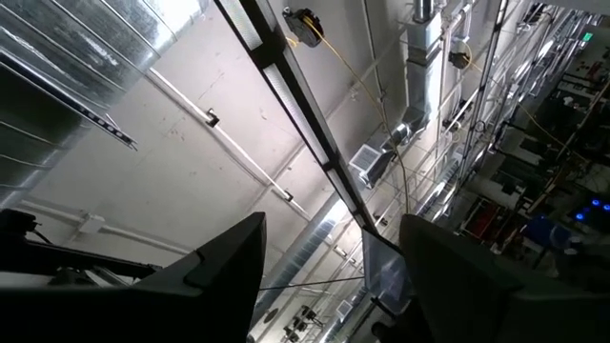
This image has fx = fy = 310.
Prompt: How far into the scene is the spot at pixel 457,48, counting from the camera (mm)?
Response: 4490 mm

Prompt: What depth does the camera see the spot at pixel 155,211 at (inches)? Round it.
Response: 102 in

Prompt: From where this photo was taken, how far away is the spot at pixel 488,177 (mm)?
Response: 5317 mm

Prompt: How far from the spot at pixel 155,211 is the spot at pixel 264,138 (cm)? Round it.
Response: 116 cm

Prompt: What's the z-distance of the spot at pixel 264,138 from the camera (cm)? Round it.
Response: 303 cm

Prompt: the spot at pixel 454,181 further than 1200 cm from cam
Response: no

